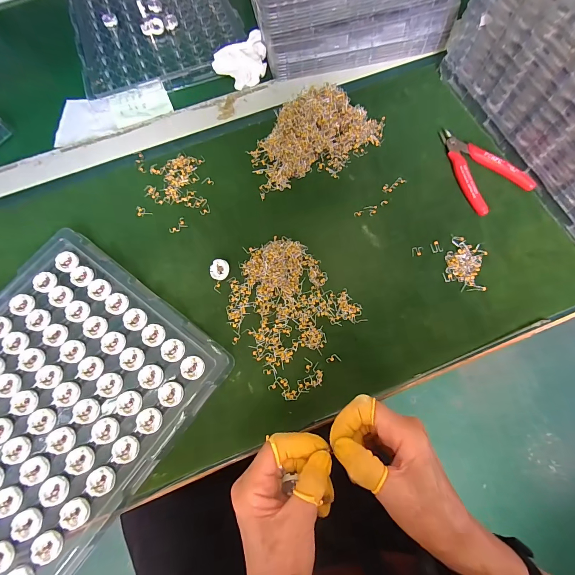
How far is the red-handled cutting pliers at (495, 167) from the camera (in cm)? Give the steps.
Edge pixels: (442, 129), (487, 214)
Physical size across the view ≈ 12.0 cm
Apparent size = √((487 - 442)² + (214 - 129)²) = 96 px
Focal length ≈ 300 px
Distance from the camera = focal length × physical size / apparent size = 300 × 12.0 / 96 = 37.5 cm
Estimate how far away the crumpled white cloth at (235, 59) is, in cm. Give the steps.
Edge pixels: (216, 73), (264, 45)
Physical size across the view ≈ 8.0 cm
Apparent size = √((264 - 216)² + (73 - 45)²) = 56 px
Distance from the camera = focal length × physical size / apparent size = 300 × 8.0 / 56 = 42.9 cm
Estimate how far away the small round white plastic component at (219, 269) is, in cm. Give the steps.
Edge pixels: (219, 258), (219, 281)
Physical size across the view ≈ 2.6 cm
Apparent size = 281 - 258 = 23 px
Distance from the camera = focal length × physical size / apparent size = 300 × 2.6 / 23 = 33.9 cm
